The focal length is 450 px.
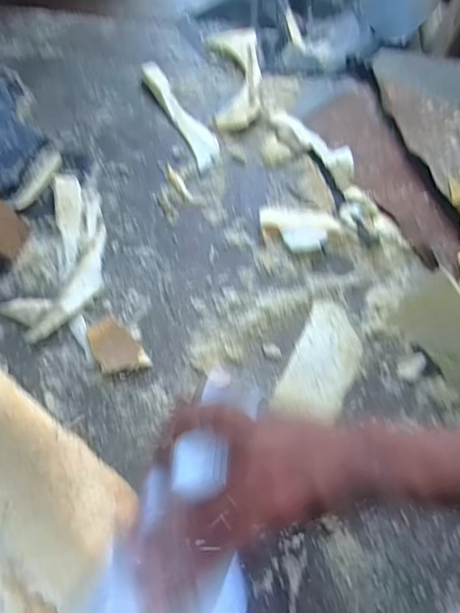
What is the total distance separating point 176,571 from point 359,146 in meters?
0.65

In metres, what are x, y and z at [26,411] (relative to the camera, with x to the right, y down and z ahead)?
(-0.134, 0.069, 0.299)

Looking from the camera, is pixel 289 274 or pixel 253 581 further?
pixel 289 274

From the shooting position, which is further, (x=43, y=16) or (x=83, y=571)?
(x=43, y=16)

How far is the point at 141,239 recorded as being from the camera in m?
0.65

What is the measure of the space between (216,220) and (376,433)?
0.43 m

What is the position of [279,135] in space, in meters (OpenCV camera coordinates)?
(0.077, -0.270, 0.714)

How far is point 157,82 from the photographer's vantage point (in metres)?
0.73

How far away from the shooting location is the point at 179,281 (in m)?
0.62

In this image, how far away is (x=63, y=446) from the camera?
289mm

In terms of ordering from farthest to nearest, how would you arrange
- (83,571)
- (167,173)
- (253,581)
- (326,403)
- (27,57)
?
(27,57) → (167,173) → (326,403) → (253,581) → (83,571)

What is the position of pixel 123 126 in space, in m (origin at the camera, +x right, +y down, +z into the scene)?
(-0.170, -0.287, 0.725)

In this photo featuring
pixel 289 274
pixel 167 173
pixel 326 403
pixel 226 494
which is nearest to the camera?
pixel 226 494

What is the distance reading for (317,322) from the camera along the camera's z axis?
59.7 cm

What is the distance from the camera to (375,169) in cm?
70.1

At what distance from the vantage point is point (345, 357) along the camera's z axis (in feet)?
1.90

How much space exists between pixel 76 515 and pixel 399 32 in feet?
3.47

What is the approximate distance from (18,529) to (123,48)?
78.3 centimetres

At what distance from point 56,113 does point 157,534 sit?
2.236ft

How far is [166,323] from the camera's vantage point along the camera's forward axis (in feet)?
1.95

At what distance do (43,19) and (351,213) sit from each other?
65.0cm

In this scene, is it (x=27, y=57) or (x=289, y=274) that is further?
(x=27, y=57)

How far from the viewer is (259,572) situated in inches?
19.05
